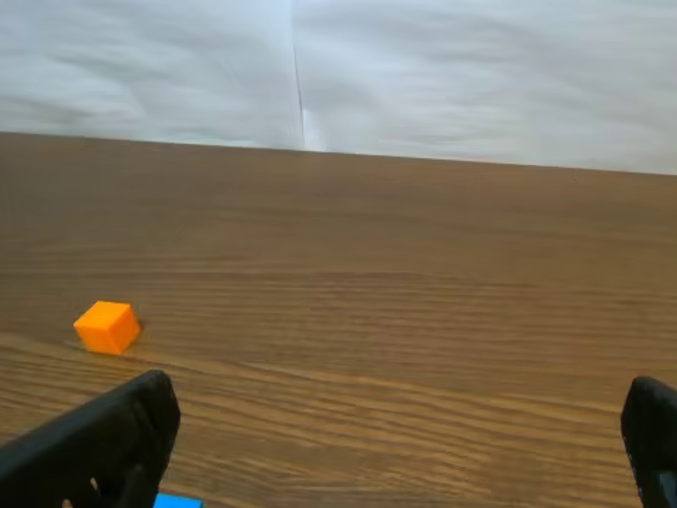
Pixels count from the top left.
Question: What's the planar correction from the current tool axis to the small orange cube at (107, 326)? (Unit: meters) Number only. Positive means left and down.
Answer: +0.206, +0.119

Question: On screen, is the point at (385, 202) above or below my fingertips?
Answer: above

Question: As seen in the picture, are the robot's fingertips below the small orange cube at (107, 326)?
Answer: yes

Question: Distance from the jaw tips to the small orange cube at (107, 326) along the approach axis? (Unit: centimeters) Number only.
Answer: 18.2

